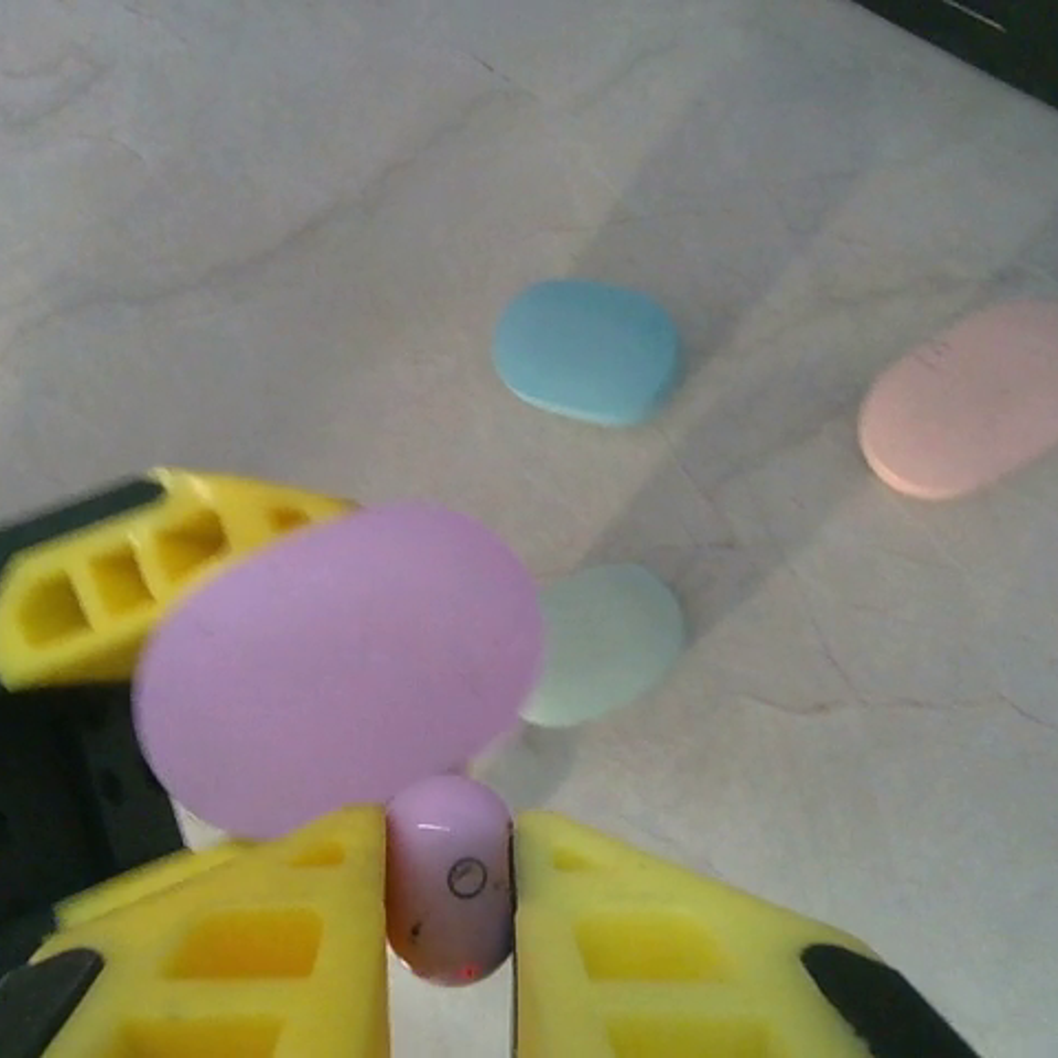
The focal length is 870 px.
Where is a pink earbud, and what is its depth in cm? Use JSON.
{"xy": [448, 909], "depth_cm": 8.4}
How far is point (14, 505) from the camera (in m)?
0.39
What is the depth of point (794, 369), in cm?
26.7
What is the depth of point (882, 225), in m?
0.26
